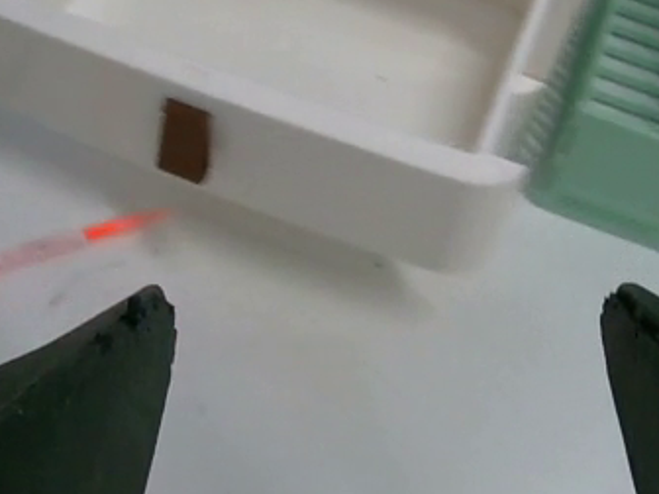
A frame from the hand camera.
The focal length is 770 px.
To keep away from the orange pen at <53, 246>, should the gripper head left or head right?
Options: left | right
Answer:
right
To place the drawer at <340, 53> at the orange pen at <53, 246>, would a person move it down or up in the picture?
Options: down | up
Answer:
down
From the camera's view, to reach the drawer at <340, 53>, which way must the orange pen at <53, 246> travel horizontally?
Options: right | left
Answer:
right
